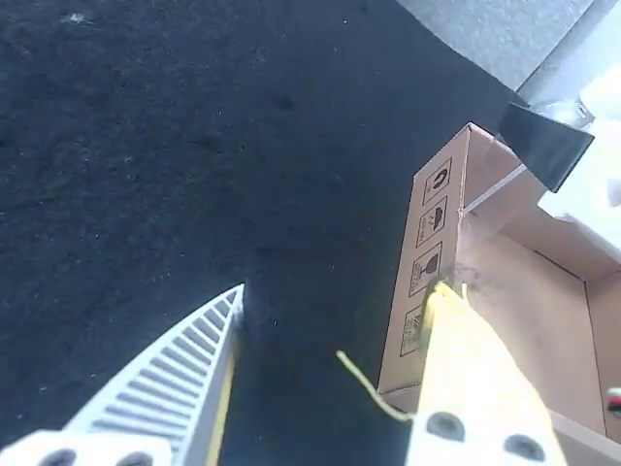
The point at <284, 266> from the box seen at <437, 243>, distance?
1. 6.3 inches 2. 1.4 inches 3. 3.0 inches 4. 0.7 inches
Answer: 3
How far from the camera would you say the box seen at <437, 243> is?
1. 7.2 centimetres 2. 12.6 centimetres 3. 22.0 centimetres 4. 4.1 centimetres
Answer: 3
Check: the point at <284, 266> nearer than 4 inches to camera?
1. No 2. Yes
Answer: 1
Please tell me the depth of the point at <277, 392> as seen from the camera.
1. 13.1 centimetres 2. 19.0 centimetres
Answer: 2
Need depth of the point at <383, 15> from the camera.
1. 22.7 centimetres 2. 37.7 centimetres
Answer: 2
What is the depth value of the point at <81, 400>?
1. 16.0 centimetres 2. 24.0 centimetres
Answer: 1
